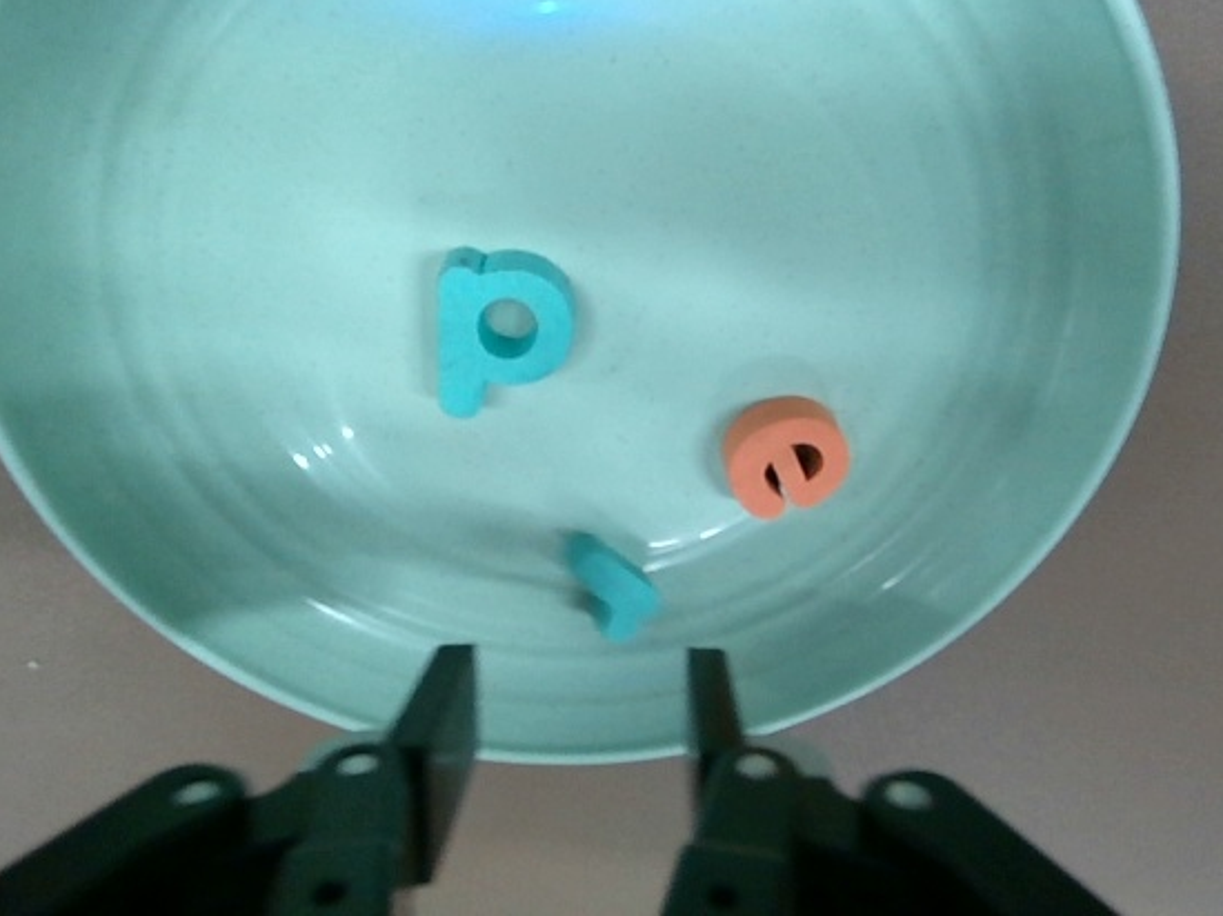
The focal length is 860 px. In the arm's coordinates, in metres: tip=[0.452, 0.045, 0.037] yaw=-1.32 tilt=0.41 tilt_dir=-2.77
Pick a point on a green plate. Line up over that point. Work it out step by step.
Green plate: at (192, 116)
Spot straight below the gripper: (583, 582)
Error right in the image ≈ -0.058 m
Error up in the image ≈ 0.104 m
Image right, in the arm's axes = (cos(yaw), sin(yaw)) = (cos(-1.32), sin(-1.32)) = (0.248, -0.969)
Image up, in the arm's axes = (-sin(yaw), cos(yaw)) = (0.969, 0.248)
Move = error right × image right + error up × image up = -0.058 × (0.248, -0.969) + 0.104 × (0.969, 0.248) = (0.086, 0.082) m
Target = tip + move = (0.452, 0.045) + (0.086, 0.082) = (0.538, 0.127) m
Distance to move = √(0.086² + 0.082²) = 0.119 m
Lined up already (within 0.02 m)? 0.119 ≥ 0.02, so no
